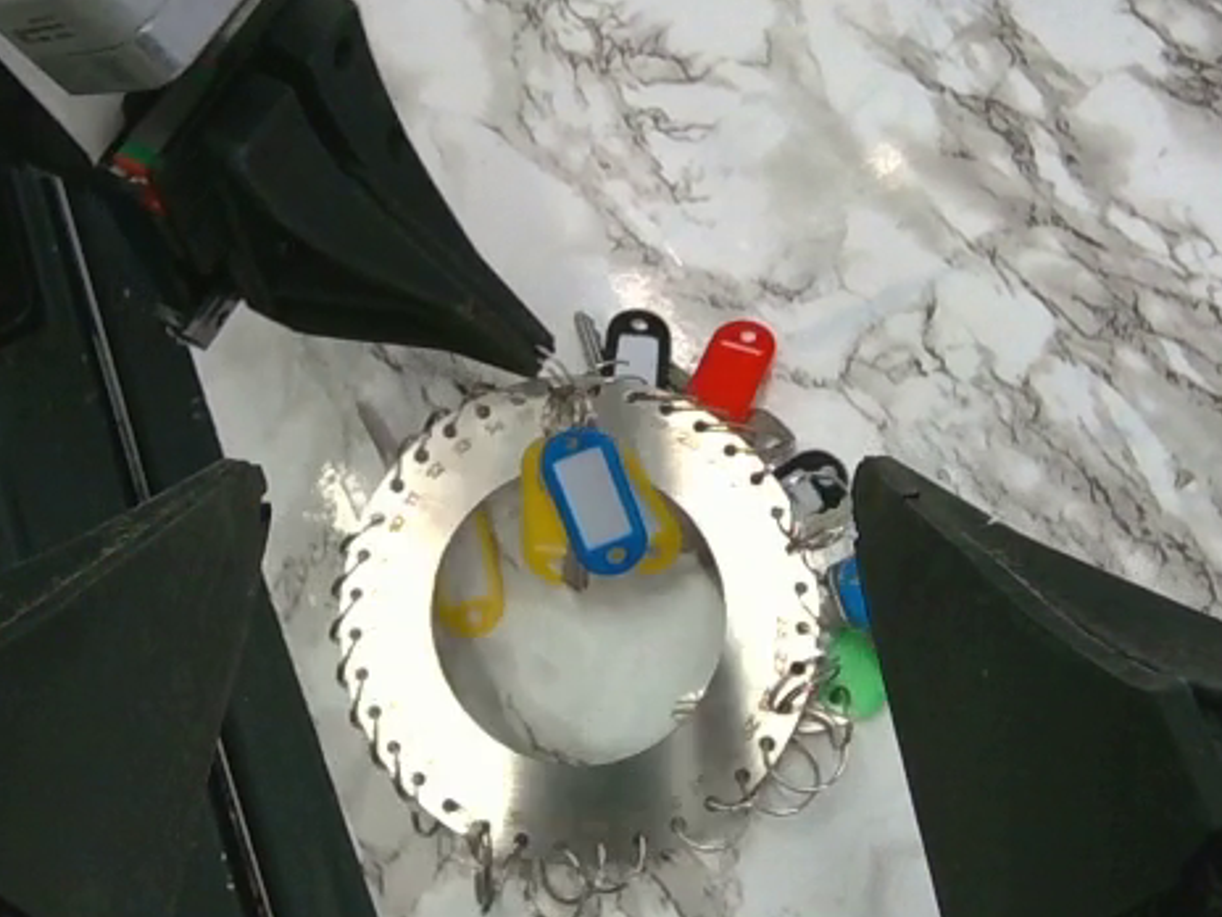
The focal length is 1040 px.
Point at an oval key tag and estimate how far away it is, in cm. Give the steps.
Location: (583, 472)
Edge pixels: (566, 430), (625, 574)
Apparent span = √((625 − 566)² + (574 − 430)²) = 156 px
Actual span ≈ 4.5 cm
Depth = focal length × actual span ÷ apparent span = 1040 × 4.5 ÷ 156 = 30.0 cm
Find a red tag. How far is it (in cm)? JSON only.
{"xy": [736, 362], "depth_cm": 33.4}
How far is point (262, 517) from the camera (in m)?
0.151
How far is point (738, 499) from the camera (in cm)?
30.8
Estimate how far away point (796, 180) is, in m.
0.380
